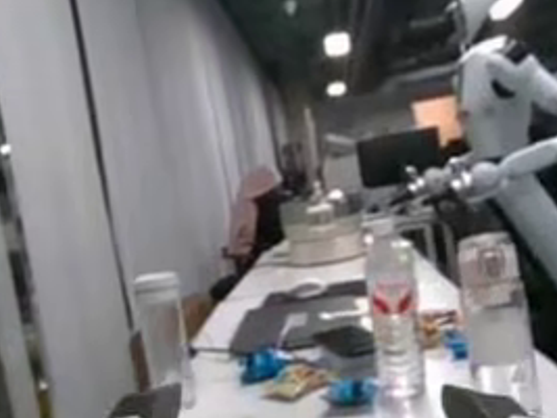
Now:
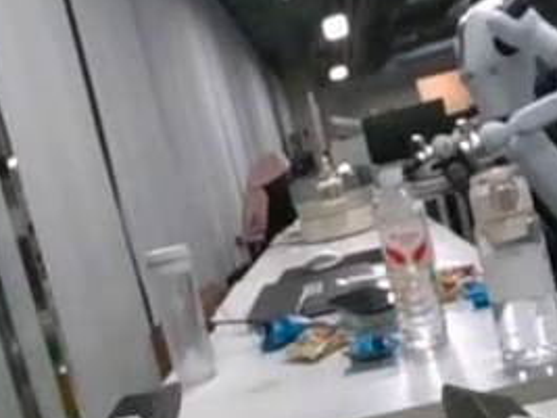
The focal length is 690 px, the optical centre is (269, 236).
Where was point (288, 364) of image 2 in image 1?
[267, 400]
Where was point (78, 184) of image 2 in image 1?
[69, 187]
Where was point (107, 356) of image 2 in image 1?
[87, 369]
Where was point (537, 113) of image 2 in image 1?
[529, 158]
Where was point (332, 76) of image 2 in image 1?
[330, 91]
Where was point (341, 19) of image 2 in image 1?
[343, 37]
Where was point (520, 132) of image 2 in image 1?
[511, 176]
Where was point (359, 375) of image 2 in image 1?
out of view
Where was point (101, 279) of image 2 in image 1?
[85, 283]
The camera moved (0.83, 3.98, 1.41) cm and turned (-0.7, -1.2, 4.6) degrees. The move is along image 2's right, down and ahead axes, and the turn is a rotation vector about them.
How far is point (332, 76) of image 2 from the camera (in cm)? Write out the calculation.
Same point in image 1: (330, 91)
Lens distortion: small
Corrected for the turn = (330, 91) rotated by (0.7, 1.2, -4.6) degrees = (333, 77)
Disparity in x = 333 - 332 = 1 px, too small to triangulate
Depth by eye ≈ 658.4 cm
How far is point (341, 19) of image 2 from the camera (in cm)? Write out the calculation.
Same point in image 1: (343, 37)
Lens distortion: small
Corrected for the turn = (343, 37) rotated by (0.7, 1.2, -4.6) degrees = (341, 21)
Disparity in y = 21 - 19 = 2 px, too small to triangulate
Depth by eye ≈ 646.3 cm
